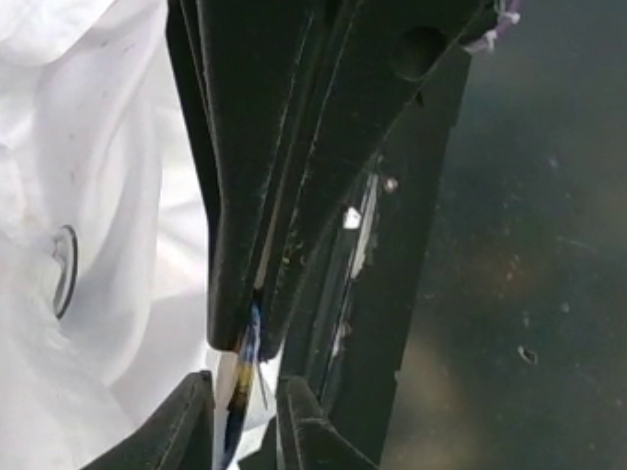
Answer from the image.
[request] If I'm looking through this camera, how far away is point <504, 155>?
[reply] About 62 cm.
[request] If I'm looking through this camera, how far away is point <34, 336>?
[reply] About 27 cm.
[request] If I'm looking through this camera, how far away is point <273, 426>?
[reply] About 46 cm.
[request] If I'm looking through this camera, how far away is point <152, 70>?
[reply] About 40 cm.
